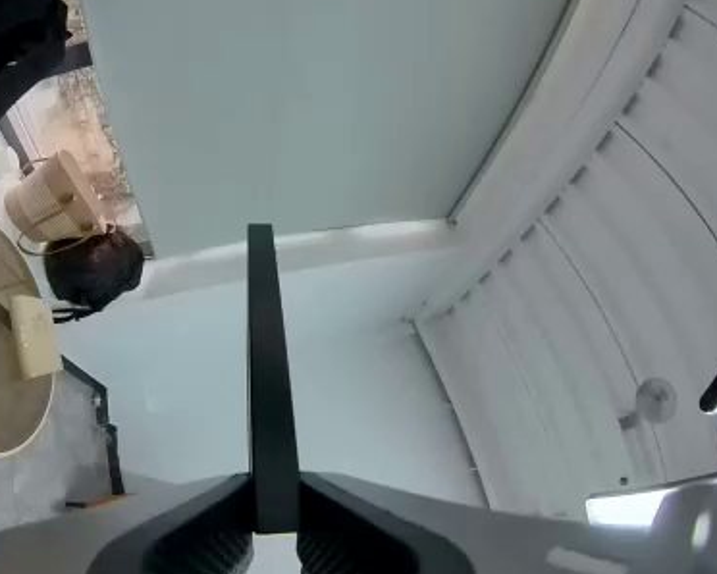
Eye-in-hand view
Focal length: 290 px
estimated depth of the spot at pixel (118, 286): 788 millimetres.
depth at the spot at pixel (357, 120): 1089 millimetres.
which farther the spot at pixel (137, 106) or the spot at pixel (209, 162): The spot at pixel (209, 162).
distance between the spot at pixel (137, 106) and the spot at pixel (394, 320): 2341 millimetres.
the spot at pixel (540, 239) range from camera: 1825 millimetres.
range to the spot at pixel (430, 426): 2287 millimetres.
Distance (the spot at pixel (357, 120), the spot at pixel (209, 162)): 576 millimetres.
